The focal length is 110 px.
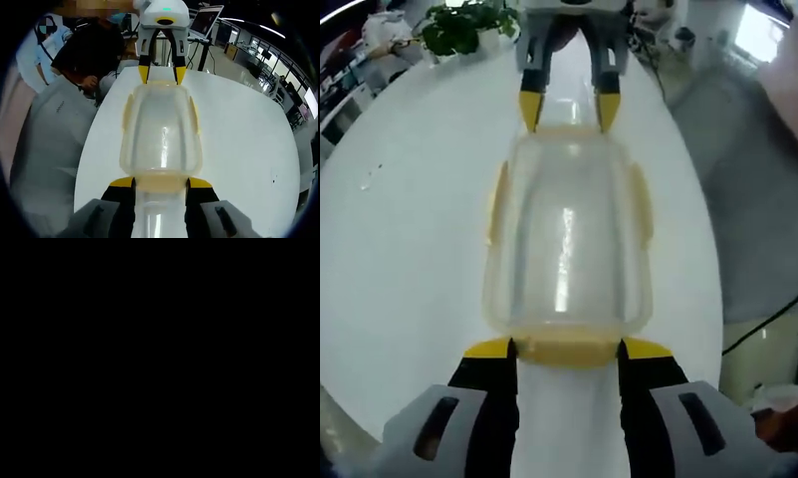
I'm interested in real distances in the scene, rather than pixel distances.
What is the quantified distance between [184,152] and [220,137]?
4.92 inches

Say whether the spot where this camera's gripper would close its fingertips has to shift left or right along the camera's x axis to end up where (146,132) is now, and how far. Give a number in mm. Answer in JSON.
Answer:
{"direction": "left", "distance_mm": 37}

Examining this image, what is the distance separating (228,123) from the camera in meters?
0.264

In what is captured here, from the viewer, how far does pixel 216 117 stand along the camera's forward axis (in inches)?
10.73

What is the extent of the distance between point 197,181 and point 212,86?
0.381 meters

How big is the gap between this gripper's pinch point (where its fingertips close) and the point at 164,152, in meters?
0.060

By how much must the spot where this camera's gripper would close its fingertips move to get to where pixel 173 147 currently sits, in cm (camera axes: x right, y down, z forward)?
(1.3, -1.8, 6.3)

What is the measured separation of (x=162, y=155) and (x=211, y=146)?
0.124 m

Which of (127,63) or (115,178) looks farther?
(127,63)

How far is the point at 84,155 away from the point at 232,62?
4.625m

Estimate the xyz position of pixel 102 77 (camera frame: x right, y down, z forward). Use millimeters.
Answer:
(-429, -377, 633)

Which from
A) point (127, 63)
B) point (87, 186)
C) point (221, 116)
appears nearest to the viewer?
point (87, 186)

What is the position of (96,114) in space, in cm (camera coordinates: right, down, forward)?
(-19.1, -4.1, 27.1)

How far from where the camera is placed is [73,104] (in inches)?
8.44

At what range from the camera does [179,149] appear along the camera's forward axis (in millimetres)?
189

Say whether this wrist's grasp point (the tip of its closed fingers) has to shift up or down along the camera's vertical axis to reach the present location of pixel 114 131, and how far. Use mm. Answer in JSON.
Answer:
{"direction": "up", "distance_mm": 47}

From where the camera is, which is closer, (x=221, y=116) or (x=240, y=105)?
(x=221, y=116)

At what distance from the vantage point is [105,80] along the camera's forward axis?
0.625 meters

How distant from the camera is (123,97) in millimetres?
298

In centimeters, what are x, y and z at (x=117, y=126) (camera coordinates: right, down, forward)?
(-10.7, -0.4, 24.5)

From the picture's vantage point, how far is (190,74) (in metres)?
0.390

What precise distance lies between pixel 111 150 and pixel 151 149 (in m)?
0.096

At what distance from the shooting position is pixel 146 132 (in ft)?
0.663

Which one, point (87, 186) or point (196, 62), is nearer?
point (87, 186)

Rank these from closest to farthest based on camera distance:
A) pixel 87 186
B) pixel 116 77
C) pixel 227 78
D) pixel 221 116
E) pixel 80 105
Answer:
pixel 87 186 < pixel 80 105 < pixel 221 116 < pixel 116 77 < pixel 227 78

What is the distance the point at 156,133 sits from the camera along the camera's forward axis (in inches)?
7.92

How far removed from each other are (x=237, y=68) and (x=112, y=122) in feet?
13.835
